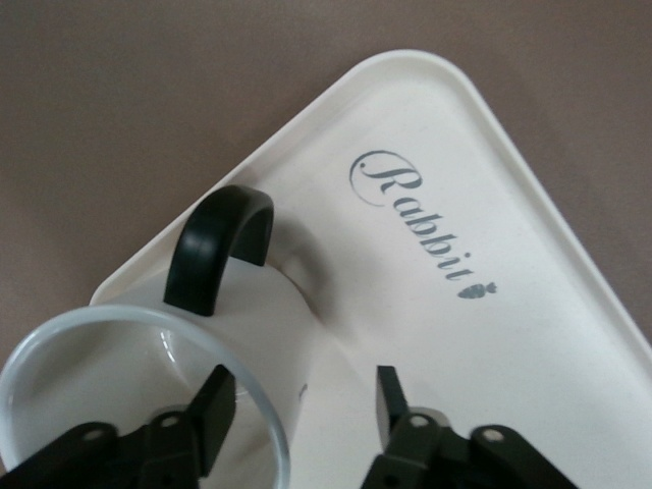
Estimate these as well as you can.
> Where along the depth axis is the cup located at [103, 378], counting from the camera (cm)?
approx. 15.2 cm
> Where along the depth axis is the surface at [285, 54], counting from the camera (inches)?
approx. 6.7 in
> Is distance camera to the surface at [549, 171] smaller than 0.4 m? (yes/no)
yes
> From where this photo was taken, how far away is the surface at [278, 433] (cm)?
approx. 10.5 cm
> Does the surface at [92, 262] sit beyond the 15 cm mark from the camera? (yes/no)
yes
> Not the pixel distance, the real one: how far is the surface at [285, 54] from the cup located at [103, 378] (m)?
approx. 0.153 m
